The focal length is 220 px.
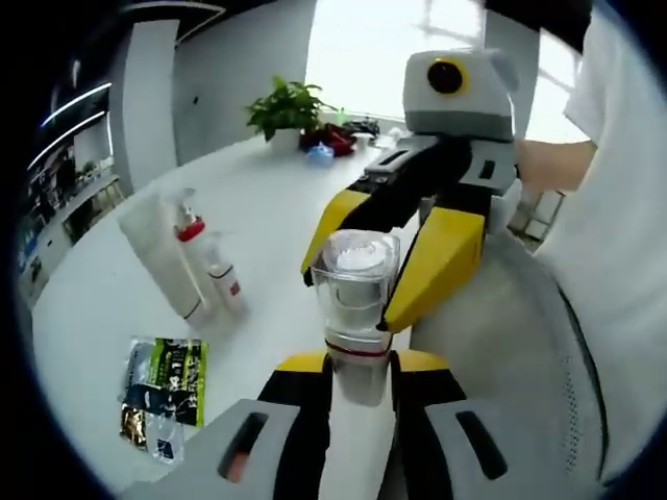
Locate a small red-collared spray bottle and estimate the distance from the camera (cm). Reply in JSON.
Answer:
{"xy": [214, 276], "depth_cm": 20.7}

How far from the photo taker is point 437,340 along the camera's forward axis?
10.00 inches

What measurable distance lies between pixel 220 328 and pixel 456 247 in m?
0.296

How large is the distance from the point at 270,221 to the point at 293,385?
16.66 inches

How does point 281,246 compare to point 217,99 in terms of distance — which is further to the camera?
point 217,99

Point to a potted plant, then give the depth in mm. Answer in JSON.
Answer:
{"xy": [287, 104], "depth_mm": 741}

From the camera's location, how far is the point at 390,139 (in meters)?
1.467

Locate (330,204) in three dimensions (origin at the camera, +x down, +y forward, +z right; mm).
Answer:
(-25, 105, -12)

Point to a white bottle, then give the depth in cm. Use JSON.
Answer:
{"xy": [356, 313], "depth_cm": 7.4}

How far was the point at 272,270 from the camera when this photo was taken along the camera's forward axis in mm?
340

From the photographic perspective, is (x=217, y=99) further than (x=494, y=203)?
Yes

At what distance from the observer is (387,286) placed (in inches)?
2.73

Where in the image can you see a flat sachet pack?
[168, 379]

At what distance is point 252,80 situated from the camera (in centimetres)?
168.6

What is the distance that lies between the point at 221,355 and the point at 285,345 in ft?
0.281

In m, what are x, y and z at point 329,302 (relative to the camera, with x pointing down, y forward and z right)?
(0.016, 0.076, -0.009)

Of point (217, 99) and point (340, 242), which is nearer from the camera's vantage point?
point (340, 242)

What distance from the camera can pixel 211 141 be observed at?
85.14 inches

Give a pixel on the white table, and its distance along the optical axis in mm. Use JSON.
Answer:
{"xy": [261, 207], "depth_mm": 495}

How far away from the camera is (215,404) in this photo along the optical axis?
16.7 centimetres

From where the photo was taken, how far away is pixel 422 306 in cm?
6.6

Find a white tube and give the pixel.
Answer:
[156, 250]

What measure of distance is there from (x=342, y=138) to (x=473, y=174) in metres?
0.983
